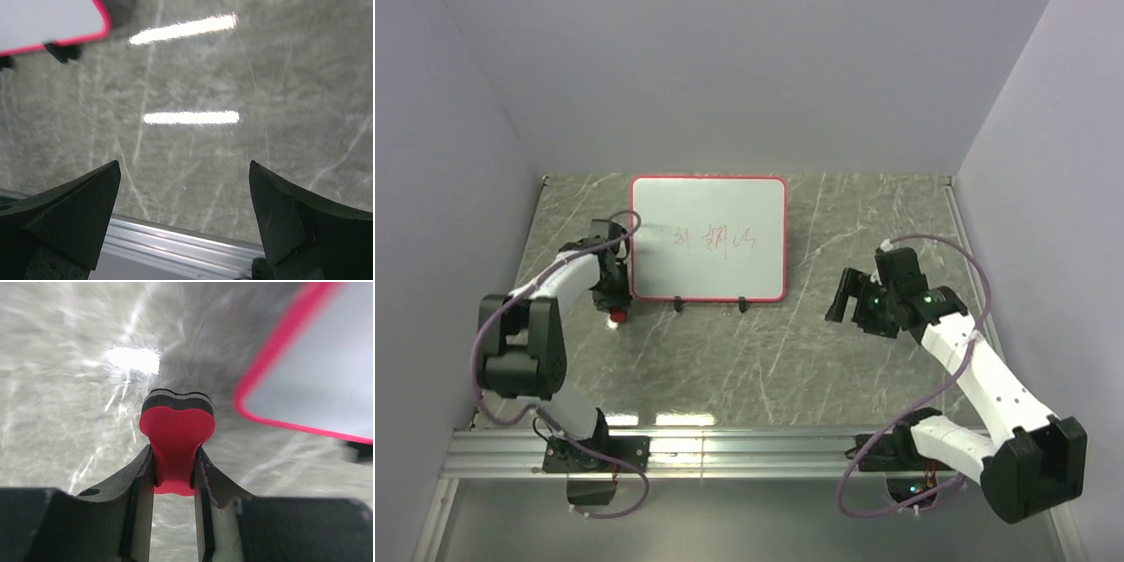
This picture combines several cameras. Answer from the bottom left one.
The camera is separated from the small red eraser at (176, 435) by 120 mm.
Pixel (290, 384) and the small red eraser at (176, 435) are 59 mm apart.
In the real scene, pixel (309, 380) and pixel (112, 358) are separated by 116 mm, point to point.
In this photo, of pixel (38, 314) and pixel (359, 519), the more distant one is pixel (38, 314).
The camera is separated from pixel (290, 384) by 96 mm.
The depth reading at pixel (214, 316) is 132 mm.
